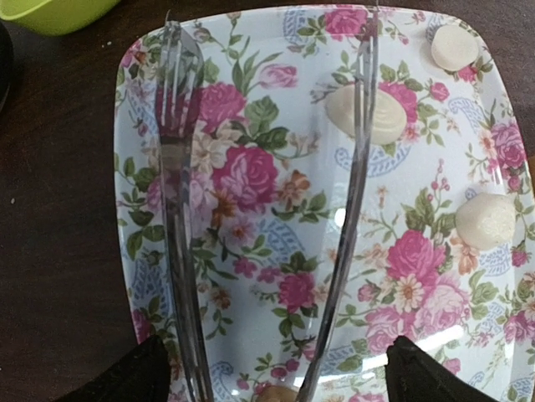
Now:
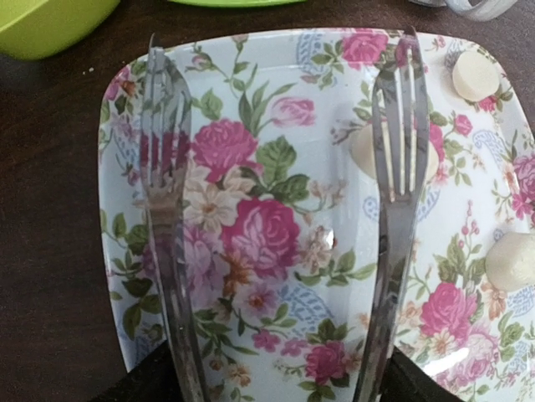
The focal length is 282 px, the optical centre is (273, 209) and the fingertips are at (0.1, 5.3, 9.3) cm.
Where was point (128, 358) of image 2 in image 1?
[128, 276]
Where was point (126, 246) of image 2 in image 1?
[134, 184]
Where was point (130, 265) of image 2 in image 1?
[136, 199]
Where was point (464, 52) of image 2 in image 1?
[444, 26]
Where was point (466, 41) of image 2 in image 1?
[447, 16]
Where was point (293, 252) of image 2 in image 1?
[272, 191]
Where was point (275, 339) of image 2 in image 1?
[253, 266]
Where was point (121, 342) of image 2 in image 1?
[123, 261]
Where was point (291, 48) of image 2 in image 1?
[278, 23]
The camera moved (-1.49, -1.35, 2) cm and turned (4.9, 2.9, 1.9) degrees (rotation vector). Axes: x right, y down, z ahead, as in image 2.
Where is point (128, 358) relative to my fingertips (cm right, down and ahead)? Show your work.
In image 1: (128, 276)
Lens distortion: too large to triangulate
Depth ≈ 8.2 cm
Right of the camera ≈ -5.2 cm
Down from the camera ≈ 5.3 cm
From the fingertips = (right, down, depth) - fingertips = (-5.2, 5.3, 8.2) - (0.1, 5.3, 9.3) = (-5.3, 0.0, -1.1) cm
Between the fingers? no
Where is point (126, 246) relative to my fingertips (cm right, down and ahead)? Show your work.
In image 1: (134, 184)
Lens distortion: too large to triangulate
Depth ≈ 9.6 cm
Right of the camera ≈ -5.5 cm
Down from the camera ≈ 1.4 cm
From the fingertips = (right, down, depth) - fingertips = (-5.5, 1.4, 9.6) - (0.1, 5.3, 9.3) = (-5.6, -3.9, 0.3) cm
Between the fingers? no
